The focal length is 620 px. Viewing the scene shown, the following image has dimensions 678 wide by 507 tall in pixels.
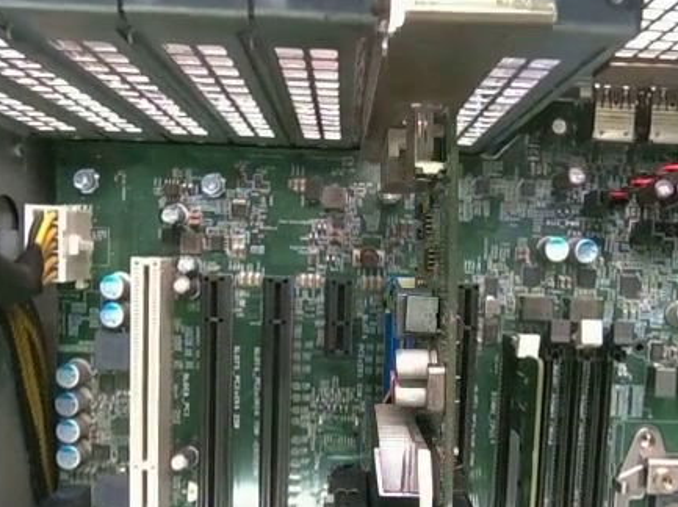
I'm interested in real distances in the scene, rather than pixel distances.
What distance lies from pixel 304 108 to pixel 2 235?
0.347 ft

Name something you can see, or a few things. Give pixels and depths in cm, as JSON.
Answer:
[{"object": "gpu", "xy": [406, 473], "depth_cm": 12.0}]

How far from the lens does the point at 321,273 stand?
0.208 metres

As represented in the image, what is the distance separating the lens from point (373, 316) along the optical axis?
20.7 cm

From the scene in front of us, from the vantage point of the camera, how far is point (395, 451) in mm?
127

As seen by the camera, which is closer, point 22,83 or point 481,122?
point 22,83

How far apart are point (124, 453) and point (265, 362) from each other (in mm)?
58

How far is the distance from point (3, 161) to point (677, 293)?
0.725 feet

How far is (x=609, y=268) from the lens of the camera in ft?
0.676

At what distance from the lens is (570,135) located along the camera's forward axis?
0.665ft

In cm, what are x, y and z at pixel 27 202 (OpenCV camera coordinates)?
(-10.1, -1.6, 20.5)

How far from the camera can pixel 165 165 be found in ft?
0.686

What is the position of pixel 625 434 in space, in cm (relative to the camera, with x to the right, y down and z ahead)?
(9.9, 6.3, 20.5)

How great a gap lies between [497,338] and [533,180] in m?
0.055

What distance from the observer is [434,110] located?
0.127 m

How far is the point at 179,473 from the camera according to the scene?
0.205 metres

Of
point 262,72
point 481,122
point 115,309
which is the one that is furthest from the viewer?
point 115,309

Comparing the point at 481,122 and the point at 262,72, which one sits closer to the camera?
the point at 262,72
